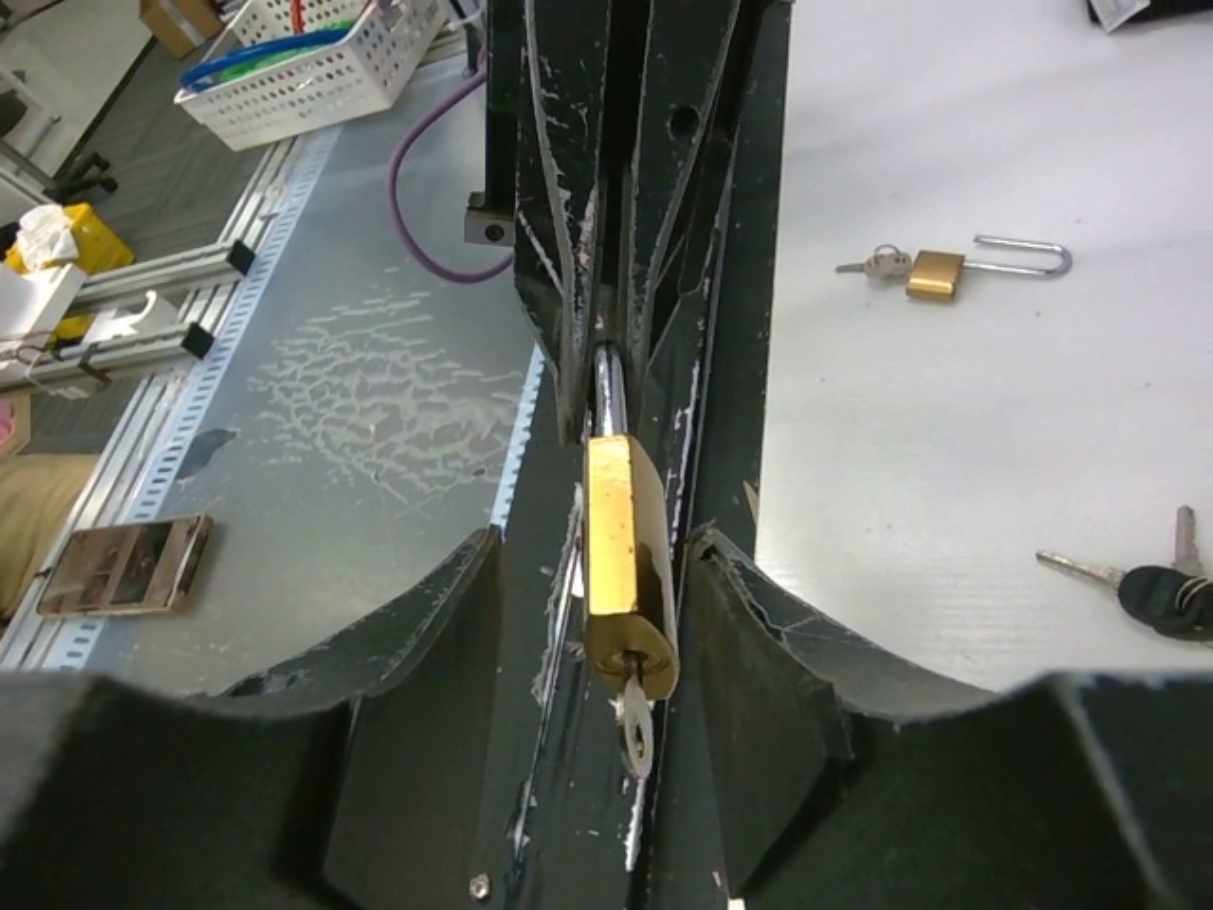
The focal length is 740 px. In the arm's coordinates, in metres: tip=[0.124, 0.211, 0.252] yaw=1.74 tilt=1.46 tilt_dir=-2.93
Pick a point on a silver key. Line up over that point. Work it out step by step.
Silver key: at (886, 264)
Spot straight below the gripper: (597, 540)
Gap right in the image ≈ 0.096 m
Gap up in the image ≈ 0.272 m
Image right, in the arm's axes = (cos(yaw), sin(yaw)) = (cos(1.74), sin(1.74)) = (-0.168, 0.986)
Image up, in the arm's axes = (-sin(yaw), cos(yaw)) = (-0.986, -0.168)
Move = gap right * image right + gap up * image up = 0.096 * (-0.168, 0.986) + 0.272 * (-0.986, -0.168) = (-0.284, 0.049) m
New position = tip + move = (0.124, 0.211) + (-0.284, 0.049) = (-0.160, 0.260) m
Distance to move = sqrt((-0.284)^2 + 0.049^2) = 0.288 m
Already lined up (within 0.02 m)? 0.288 >= 0.02, so no
